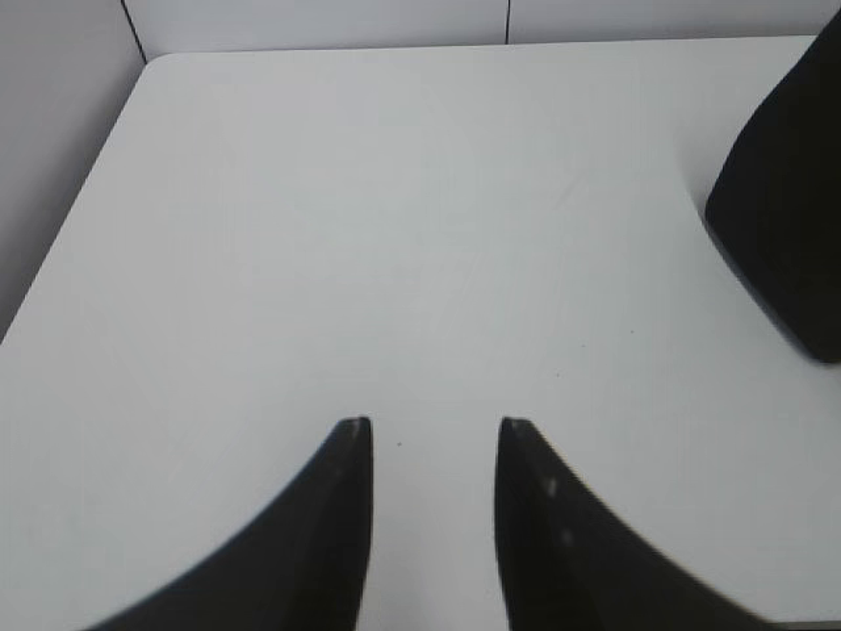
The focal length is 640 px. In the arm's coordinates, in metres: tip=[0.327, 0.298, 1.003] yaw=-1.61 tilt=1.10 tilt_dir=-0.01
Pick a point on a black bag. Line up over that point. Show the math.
Black bag: pixel (789, 212)
Spot straight below the gripper: below the picture
Offset right in the picture: about 0.233 m
Offset up in the picture: about 0.286 m
Picture right, in the arm's axes = (cos(yaw), sin(yaw)) = (cos(-1.61), sin(-1.61)) = (-0.039, -0.999)
Picture up, in the arm's axes = (-sin(yaw), cos(yaw)) = (0.999, -0.039)
Move = offset right * picture right + offset up * picture up = 0.233 * (-0.039, -0.999) + 0.286 * (0.999, -0.039) = (0.277, -0.244) m
Goal = tip + move = (0.327, 0.298) + (0.277, -0.244) = (0.604, 0.054) m
Distance to move = sqrt(0.277^2 + (-0.244)^2) = 0.369 m
Already lined up (within 0.02 m)? 0.369 >= 0.02, so no
